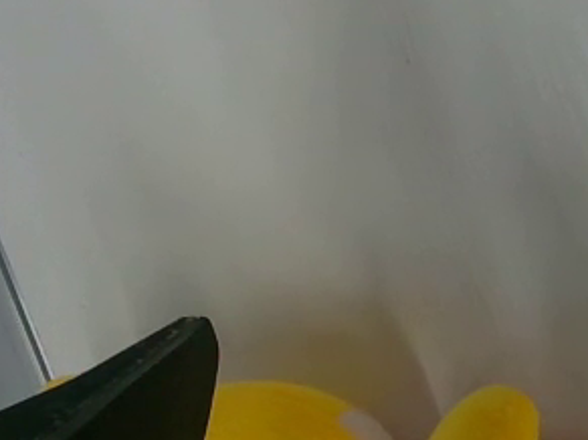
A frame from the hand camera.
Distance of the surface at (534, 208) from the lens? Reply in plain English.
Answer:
Somewhere near 20.2 cm.
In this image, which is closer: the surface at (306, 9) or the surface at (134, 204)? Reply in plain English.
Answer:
The surface at (306, 9) is closest.
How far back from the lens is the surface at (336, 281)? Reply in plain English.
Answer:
Maybe 24.1 cm.
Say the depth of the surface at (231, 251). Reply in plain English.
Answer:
The surface at (231, 251) sits about 26.1 cm away.
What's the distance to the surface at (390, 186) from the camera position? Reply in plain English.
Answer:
It's 22.4 cm away.
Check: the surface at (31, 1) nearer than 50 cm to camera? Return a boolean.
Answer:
True
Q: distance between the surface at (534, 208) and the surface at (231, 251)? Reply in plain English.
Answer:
My estimate is 10.2 cm.
